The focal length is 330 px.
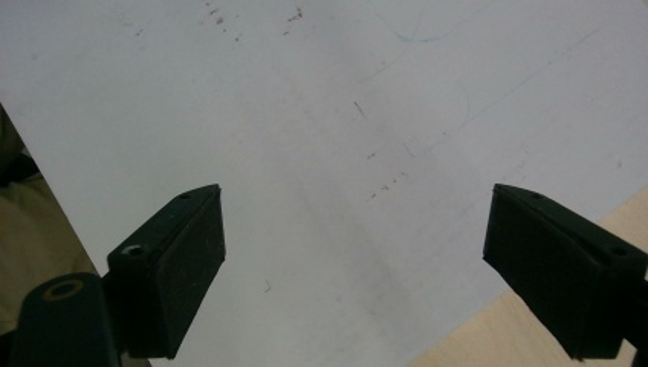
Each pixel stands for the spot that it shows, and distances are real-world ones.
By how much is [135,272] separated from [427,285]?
0.761 ft

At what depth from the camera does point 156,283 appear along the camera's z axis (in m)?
0.06

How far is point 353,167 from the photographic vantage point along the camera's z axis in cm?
26.5

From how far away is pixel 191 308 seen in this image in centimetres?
7.8

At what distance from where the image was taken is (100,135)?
0.872ft

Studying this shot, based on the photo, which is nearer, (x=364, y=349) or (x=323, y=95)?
(x=364, y=349)

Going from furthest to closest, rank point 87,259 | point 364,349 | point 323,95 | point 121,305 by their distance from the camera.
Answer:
point 87,259 > point 323,95 > point 364,349 > point 121,305

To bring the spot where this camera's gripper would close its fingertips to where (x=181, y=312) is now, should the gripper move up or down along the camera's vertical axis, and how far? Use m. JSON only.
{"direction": "down", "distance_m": 0.022}

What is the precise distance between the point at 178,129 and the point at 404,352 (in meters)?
0.25

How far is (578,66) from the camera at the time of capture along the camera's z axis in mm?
283

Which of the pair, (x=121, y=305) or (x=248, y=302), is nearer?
(x=121, y=305)

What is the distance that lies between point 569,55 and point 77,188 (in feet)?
1.39

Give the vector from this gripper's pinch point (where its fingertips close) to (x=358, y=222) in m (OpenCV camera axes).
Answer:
(0.018, 0.024, 0.147)

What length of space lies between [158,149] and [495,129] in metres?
0.28

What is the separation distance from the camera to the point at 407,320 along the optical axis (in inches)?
9.83

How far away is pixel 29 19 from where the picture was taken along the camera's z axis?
27.9cm

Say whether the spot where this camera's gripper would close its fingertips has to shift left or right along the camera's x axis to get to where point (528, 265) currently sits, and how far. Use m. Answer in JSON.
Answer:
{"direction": "right", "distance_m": 0.041}

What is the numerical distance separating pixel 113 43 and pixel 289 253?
229mm

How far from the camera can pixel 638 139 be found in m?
0.27

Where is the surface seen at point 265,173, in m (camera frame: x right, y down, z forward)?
(-0.046, -0.008, 0.263)

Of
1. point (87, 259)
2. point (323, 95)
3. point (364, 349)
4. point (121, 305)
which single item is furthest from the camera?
point (87, 259)

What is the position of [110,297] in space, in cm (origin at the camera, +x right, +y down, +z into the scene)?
(-4.1, 2.2, 6.4)

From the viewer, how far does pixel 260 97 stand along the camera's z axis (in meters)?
0.27

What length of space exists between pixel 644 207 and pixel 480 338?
0.557ft

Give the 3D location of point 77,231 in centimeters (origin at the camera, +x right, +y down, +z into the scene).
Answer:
(-19.0, 3.8, 25.5)

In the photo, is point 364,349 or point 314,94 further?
point 314,94

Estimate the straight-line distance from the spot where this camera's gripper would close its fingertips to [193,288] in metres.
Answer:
0.06
